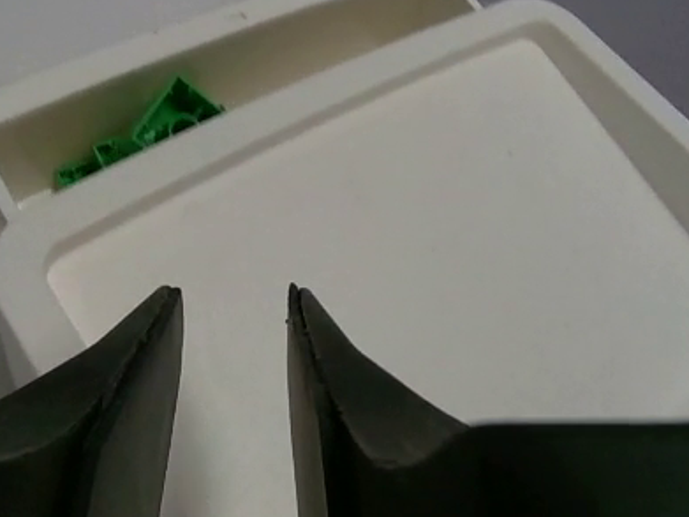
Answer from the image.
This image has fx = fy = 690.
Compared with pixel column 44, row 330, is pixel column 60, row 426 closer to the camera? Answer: Yes
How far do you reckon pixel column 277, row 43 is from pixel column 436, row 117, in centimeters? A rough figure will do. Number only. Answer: 8
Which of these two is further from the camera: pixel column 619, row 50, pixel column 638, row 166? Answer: pixel column 619, row 50
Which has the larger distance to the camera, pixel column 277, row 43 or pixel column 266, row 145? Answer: pixel column 277, row 43
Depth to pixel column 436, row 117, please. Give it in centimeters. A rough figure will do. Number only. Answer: 28
